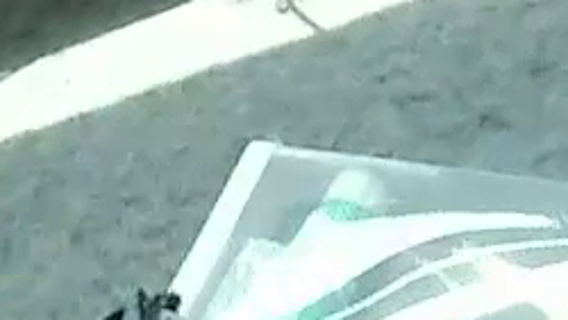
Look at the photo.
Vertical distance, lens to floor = 24.4 centimeters
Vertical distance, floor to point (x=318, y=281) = 0.0 centimeters
